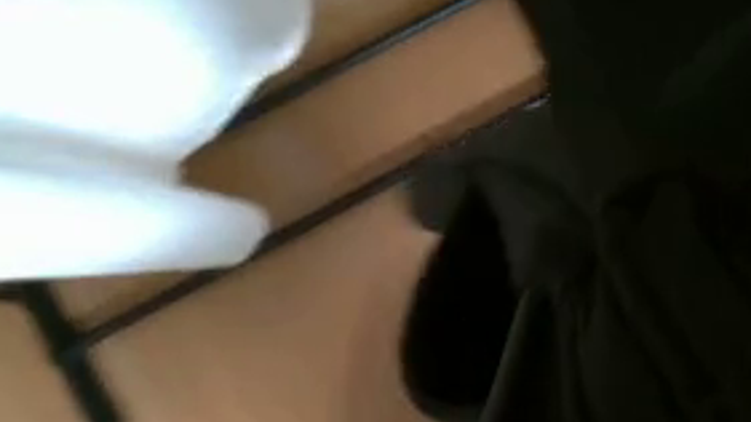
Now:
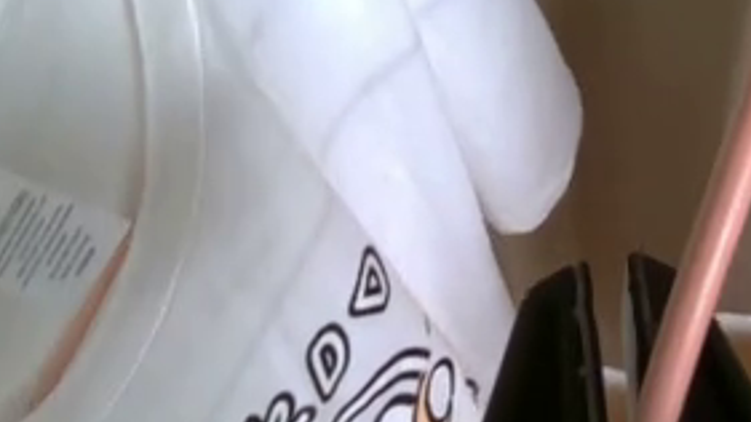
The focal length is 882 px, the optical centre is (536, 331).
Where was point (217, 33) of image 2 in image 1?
out of view
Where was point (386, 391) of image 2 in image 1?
out of view
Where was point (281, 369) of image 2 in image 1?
out of view
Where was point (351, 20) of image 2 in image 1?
out of view
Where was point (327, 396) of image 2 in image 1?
out of view
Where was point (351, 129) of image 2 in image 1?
out of view
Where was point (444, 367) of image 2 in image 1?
out of view
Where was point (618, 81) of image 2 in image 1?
out of view
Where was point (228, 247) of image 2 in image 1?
out of view
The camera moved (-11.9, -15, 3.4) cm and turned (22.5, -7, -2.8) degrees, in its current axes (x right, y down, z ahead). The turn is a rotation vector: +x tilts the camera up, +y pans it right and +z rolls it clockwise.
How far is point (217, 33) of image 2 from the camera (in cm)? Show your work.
In image 1: out of view, so can't triangulate
Estimated depth ≈ 25.8 cm
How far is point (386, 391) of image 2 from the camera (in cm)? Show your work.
In image 1: out of view, so can't triangulate
Estimated depth ≈ 42.0 cm
